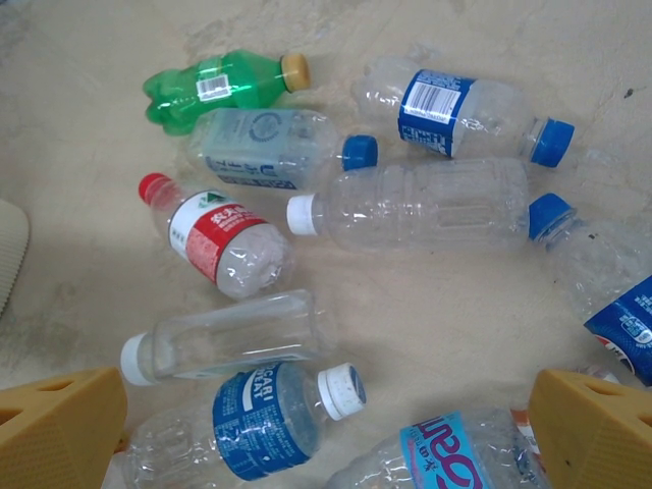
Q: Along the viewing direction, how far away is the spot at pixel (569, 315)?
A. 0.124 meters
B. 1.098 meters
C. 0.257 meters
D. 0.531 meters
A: C. 0.257 meters
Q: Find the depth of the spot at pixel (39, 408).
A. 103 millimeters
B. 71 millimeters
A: B. 71 millimeters
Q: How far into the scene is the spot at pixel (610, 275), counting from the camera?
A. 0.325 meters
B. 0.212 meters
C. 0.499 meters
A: B. 0.212 meters
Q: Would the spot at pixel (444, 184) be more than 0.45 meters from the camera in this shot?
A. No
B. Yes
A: A. No
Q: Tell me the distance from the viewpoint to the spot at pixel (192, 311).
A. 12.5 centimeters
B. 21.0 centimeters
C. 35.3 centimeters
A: C. 35.3 centimeters
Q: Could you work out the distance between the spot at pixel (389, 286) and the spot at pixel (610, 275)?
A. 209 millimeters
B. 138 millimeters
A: B. 138 millimeters
